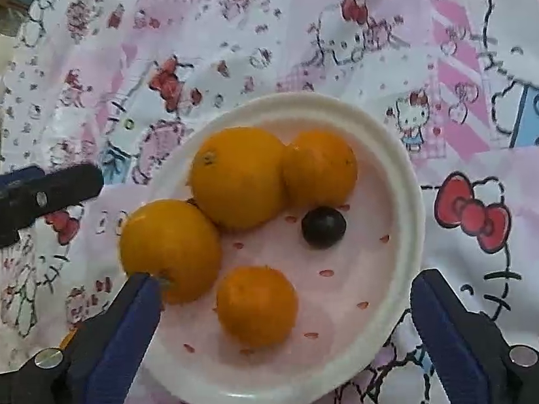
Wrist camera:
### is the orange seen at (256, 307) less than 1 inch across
no

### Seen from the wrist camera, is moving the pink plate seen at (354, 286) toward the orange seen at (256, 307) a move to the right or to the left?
left

